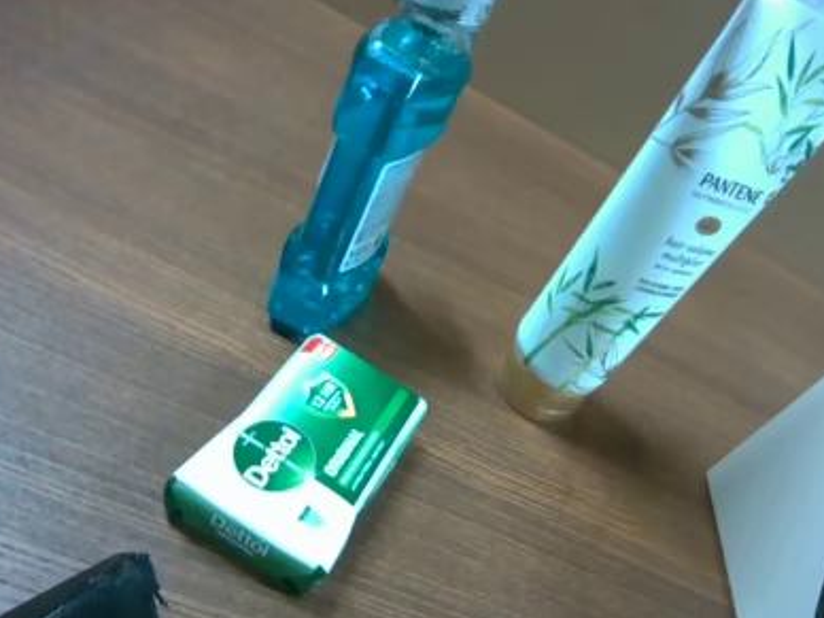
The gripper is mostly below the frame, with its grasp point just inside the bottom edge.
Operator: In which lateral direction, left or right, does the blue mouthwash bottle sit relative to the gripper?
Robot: Left
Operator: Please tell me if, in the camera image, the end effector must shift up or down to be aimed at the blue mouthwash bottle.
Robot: Up
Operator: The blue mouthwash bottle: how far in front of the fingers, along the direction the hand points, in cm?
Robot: ~17.9 centimetres
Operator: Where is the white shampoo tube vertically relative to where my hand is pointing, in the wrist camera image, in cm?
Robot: Up 6.0 centimetres
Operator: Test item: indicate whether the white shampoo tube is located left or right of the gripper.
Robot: Right
